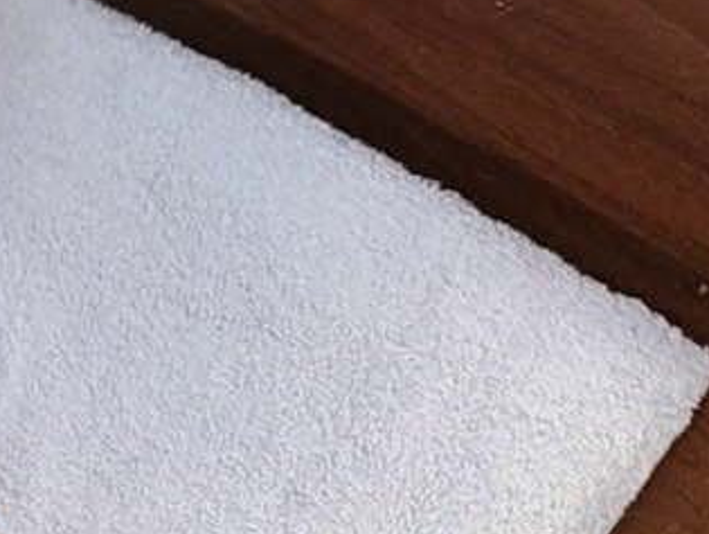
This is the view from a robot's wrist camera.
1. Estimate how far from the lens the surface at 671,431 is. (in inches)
The depth is 7 inches.
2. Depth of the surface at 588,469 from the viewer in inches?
Depth: 7 inches.
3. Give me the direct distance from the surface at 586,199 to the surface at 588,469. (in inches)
Around 3 inches.
